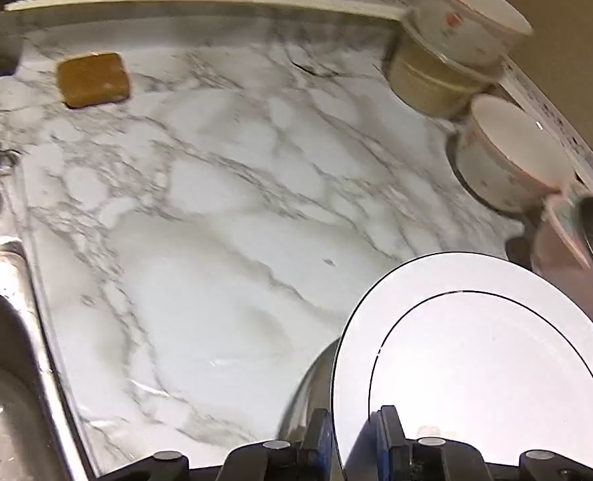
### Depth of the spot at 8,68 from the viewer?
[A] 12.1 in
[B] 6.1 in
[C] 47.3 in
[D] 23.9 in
[A]

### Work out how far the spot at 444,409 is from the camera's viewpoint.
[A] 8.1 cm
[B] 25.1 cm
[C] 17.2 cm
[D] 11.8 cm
[C]

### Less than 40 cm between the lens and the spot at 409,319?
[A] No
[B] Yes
[B]

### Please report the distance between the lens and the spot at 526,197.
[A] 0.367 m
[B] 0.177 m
[A]

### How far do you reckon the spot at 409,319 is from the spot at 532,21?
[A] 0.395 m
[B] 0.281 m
[A]

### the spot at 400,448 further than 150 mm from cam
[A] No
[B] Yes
[A]

